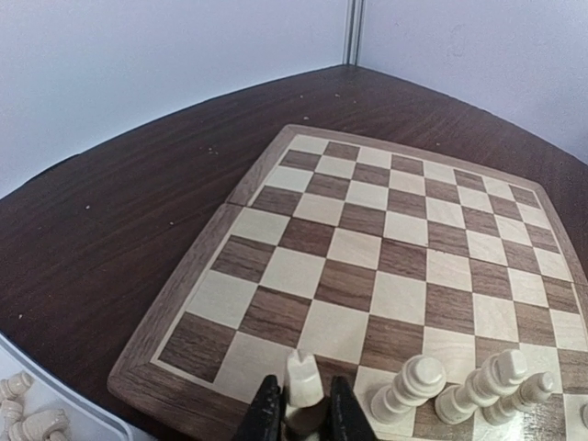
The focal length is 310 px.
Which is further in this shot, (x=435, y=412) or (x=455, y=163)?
(x=455, y=163)

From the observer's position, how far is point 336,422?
6.7 centimetres

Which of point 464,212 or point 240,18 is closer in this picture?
point 464,212

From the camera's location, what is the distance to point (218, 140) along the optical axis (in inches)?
13.28

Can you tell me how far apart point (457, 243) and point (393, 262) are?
0.05 meters

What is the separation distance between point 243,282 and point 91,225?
0.17m

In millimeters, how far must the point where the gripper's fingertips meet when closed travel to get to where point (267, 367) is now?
44

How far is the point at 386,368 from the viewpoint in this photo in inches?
5.24

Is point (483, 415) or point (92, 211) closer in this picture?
point (483, 415)

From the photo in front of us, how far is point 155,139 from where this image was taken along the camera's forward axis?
342mm

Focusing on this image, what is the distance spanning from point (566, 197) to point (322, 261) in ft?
1.15

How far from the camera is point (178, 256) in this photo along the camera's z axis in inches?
8.27

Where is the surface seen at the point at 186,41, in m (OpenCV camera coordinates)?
(-0.173, -0.281, 0.383)

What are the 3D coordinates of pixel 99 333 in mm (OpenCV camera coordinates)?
(-128, 65, 160)

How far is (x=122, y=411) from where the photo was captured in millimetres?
128

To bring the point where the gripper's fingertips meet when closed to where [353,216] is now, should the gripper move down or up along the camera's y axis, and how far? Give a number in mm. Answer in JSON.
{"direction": "up", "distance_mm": 62}

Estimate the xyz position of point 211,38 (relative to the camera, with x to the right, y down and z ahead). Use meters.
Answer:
(-0.142, -0.302, 0.410)

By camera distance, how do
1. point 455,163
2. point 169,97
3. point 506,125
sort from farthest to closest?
point 506,125 > point 169,97 > point 455,163

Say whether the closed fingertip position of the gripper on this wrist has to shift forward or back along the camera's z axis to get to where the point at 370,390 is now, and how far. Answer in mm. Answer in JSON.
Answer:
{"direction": "forward", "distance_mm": 32}

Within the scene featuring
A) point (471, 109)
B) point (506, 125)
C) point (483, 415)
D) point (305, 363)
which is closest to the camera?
point (305, 363)

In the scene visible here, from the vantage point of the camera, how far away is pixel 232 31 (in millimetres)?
430

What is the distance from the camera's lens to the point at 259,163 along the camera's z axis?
0.836 ft

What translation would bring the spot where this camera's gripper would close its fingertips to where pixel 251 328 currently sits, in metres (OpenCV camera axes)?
(-0.026, -0.004, 0.054)

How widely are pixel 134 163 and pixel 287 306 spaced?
25.6 cm

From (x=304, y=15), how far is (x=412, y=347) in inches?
24.35

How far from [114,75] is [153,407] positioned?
0.41 meters

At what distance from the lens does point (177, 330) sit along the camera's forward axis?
14.3cm
